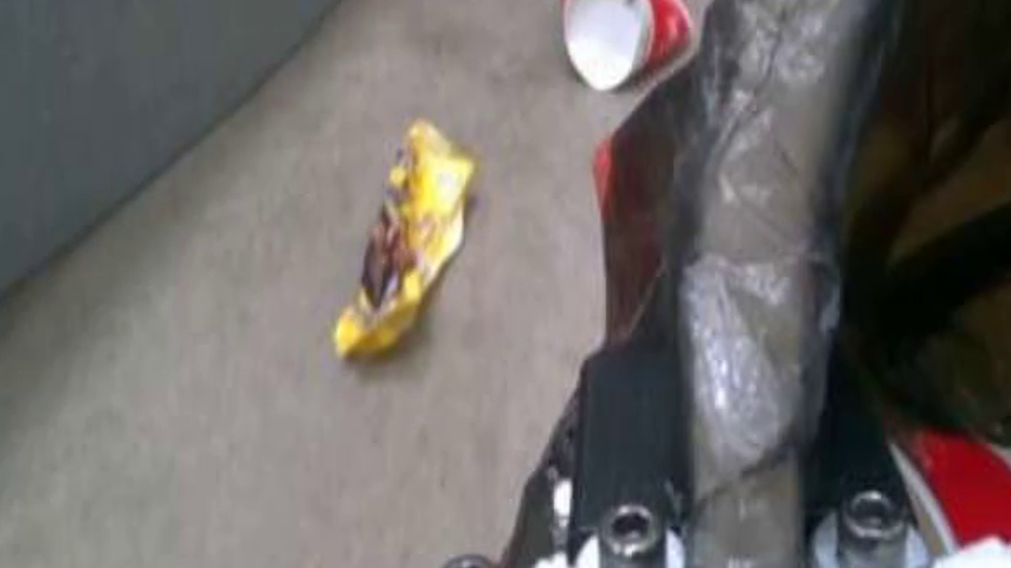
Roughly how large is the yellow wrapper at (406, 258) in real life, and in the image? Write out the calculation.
Physical size ≈ 17.5 cm
Opposite edges: (373, 353), (448, 143)
Apparent size = sqrt((448 - 373)^2 + (353 - 143)^2) = 223 px
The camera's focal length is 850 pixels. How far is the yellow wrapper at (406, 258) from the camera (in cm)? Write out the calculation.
Distance = focal length * physical size / apparent size = 850 * 17.5 / 223 = 66.7 cm
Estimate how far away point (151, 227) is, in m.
0.700
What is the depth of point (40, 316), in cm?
63.4
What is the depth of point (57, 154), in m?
0.639
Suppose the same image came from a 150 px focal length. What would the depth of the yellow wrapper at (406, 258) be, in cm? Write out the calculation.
Distance = focal length * physical size / apparent size = 150 * 17.5 / 223 = 11.8 cm
